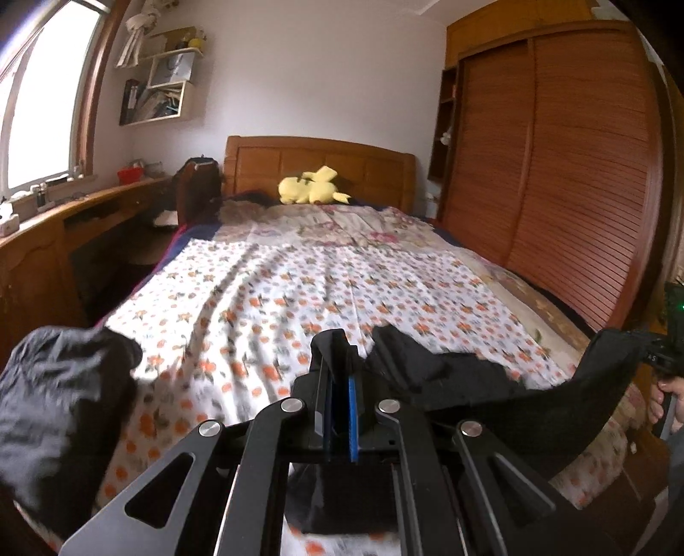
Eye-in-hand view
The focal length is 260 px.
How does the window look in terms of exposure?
Very bright and washed out.

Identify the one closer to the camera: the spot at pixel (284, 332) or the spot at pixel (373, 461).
spot at pixel (373, 461)

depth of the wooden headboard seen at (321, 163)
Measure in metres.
1.76

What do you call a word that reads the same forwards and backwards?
It is called a palindrome.

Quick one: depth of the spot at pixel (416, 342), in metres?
0.56

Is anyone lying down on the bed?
No, nobody is.

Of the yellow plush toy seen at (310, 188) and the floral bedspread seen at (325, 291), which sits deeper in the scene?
yellow plush toy

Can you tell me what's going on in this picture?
A gripper is in front of a bed with dark cloth lying on it, in a bedroom with a desk by the window and a big wooden wardrobe, while a hand holds another device at the right edge.

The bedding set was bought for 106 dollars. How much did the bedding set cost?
The bedding set cost 106 dollars.

